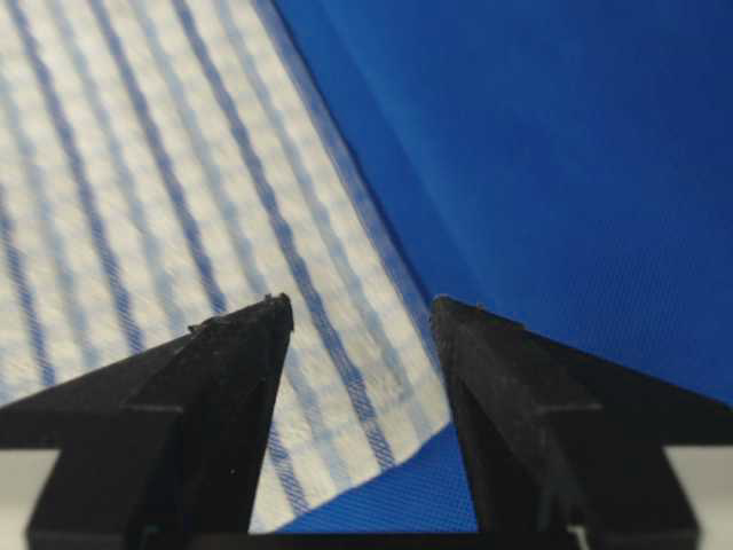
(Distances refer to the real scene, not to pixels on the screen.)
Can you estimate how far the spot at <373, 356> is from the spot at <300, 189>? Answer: About 0.062 m
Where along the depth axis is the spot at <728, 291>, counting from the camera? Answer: About 0.238 m
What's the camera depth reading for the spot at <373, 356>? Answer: About 0.228 m
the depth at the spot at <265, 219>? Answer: About 0.244 m
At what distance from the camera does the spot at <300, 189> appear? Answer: About 0.248 m
